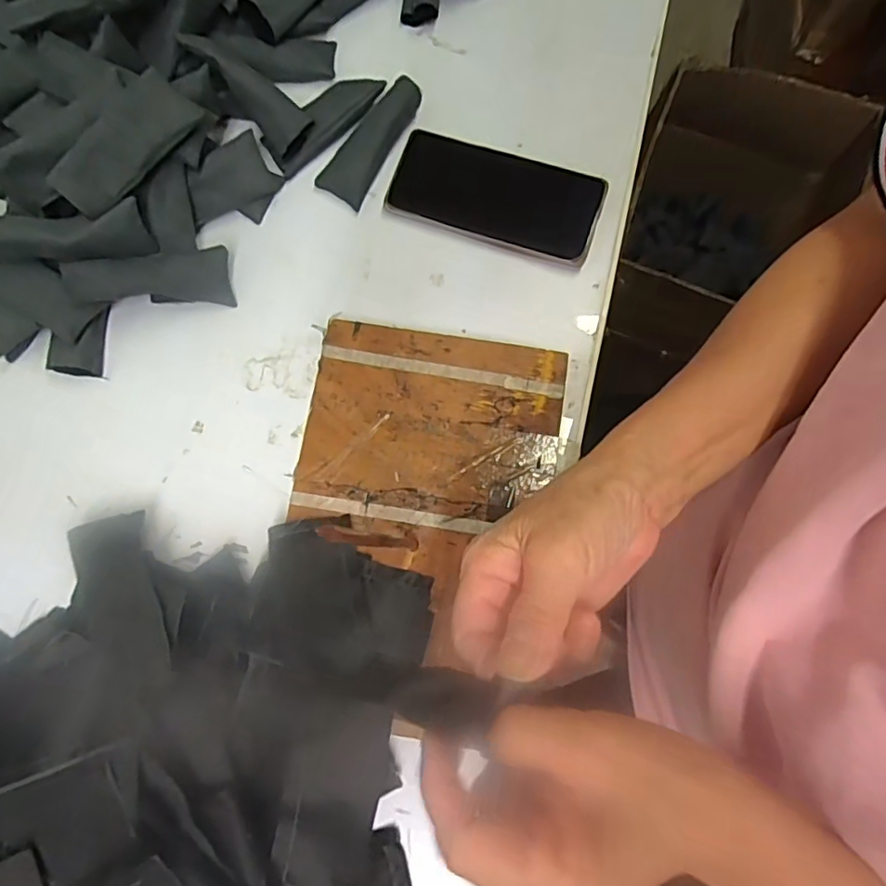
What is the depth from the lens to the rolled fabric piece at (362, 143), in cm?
44.4
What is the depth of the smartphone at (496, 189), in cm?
43.5
